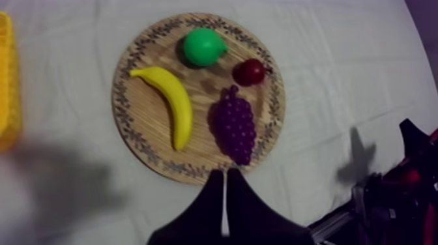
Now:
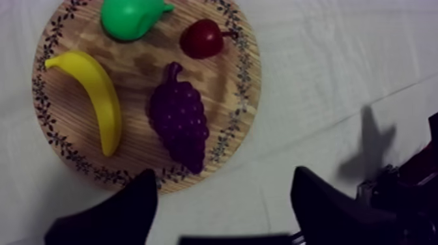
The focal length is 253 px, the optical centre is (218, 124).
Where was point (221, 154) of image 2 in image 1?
[260, 154]
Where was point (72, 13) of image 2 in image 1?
[153, 39]
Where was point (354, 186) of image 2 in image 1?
[349, 187]
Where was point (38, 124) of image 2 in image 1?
[113, 120]
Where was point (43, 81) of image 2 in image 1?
[125, 87]
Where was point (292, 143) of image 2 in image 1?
[305, 151]
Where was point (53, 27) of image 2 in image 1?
[136, 46]
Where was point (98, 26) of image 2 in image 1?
[173, 53]
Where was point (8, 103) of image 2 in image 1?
[84, 101]
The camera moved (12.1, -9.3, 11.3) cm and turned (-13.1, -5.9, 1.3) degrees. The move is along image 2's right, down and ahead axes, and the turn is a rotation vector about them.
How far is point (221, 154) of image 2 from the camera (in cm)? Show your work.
Same point in image 1: (260, 154)
Lens distortion: small
Corrected for the turn = (260, 154) rotated by (13.1, 5.9, -1.3) degrees = (287, 95)
Parallax in x = 287 - 221 = 66 px
Pixels from centre = 287 - 218 = 69 px
Depth = (focal length * move right - pixels from centre * move ahead) / parallax = (253 * 12.1 - 69 * 11.3) / 66 = (3061.3 - 779.7) / 66 = 2281.6 / 66 = 34.6 cm
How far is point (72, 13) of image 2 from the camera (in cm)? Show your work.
Same point in image 1: (153, 39)
Lens distortion: too large to triangulate
Depth by eye: about 28.0 cm
